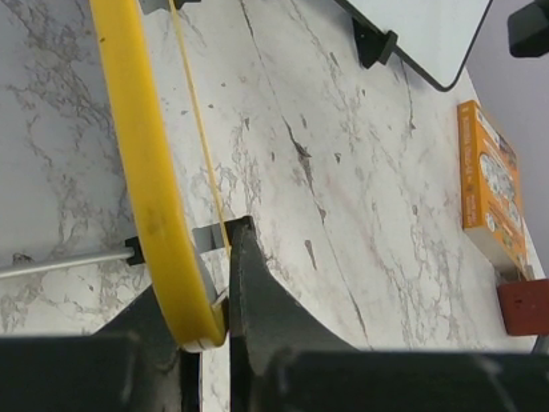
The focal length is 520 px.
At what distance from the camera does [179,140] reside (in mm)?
292

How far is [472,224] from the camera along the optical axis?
596 mm

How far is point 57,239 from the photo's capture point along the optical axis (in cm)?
22.0

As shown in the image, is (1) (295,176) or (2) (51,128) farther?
(1) (295,176)

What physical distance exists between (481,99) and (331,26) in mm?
441

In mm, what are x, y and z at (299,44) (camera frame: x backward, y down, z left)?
(-426, -133, -20)

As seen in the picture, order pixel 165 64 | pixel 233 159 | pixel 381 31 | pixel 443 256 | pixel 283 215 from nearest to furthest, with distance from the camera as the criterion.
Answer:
1. pixel 165 64
2. pixel 233 159
3. pixel 283 215
4. pixel 381 31
5. pixel 443 256

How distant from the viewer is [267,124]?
1.188 feet

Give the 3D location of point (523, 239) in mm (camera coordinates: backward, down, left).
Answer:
(-685, 41, -309)

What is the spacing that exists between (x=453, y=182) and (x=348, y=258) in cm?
27.2

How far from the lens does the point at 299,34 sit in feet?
1.413

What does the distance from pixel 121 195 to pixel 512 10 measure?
0.726 meters

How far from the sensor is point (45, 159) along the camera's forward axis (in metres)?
0.224

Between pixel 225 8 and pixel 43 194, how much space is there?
0.205 metres

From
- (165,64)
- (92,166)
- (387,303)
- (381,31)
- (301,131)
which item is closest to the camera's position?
(92,166)

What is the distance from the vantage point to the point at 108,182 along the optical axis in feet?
0.813

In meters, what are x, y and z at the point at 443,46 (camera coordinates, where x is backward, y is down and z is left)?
(-0.570, -0.173, -0.180)

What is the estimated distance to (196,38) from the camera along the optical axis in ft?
1.070

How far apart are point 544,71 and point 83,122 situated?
0.736m

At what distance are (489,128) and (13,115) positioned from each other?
63.6cm

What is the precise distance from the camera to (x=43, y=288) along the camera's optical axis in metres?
0.210

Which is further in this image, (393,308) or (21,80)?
(393,308)

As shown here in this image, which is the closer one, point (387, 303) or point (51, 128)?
point (51, 128)
